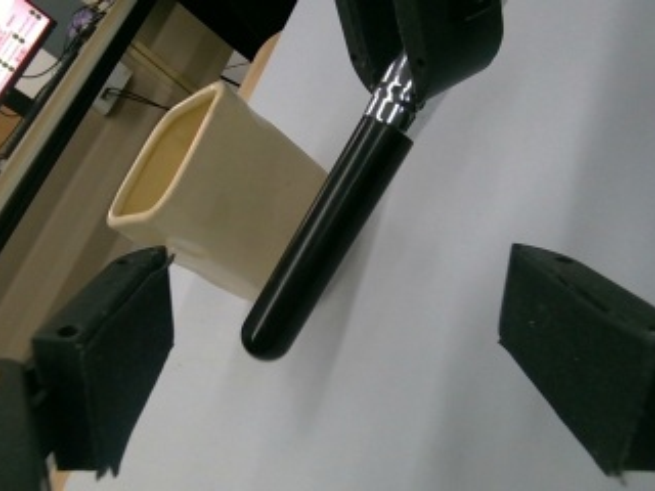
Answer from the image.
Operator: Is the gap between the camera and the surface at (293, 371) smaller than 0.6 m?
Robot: Yes.
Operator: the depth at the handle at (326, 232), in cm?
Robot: 12.9 cm.
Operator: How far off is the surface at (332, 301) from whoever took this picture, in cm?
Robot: 25.3 cm.
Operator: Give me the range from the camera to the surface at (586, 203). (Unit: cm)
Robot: 18.6 cm.
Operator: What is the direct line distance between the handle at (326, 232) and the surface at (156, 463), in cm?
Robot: 24.5 cm.
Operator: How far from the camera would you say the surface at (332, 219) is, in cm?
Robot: 12.8 cm.
